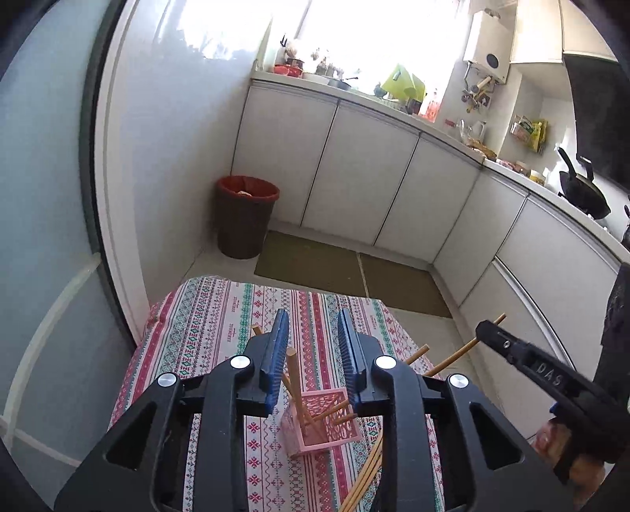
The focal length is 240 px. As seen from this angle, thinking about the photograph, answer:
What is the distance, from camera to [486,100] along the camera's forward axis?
3.833 feet

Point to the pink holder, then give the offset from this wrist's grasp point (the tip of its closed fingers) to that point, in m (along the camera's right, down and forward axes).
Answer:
(327,429), offset (0.017, 0.204, 0.145)

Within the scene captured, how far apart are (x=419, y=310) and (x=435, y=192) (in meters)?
0.600

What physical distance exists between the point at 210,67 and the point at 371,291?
3.568 feet

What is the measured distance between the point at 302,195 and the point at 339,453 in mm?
1054

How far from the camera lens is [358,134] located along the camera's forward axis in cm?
97.2

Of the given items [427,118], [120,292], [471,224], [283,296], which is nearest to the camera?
[120,292]

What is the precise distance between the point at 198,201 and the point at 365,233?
0.836m

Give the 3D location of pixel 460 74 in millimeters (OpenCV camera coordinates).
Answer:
(1021, -1291, 1107)

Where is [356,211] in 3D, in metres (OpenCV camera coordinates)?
(0.204, -0.230, 1.186)

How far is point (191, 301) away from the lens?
0.447 meters

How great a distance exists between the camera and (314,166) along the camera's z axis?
3.485 feet

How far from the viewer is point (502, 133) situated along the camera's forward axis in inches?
42.95

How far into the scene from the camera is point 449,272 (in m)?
1.167

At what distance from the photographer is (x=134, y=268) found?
0.312 meters

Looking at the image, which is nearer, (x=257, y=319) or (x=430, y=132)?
(x=257, y=319)

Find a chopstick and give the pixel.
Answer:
(296, 380)

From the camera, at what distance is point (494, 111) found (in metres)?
1.142

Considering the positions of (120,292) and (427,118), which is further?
(427,118)
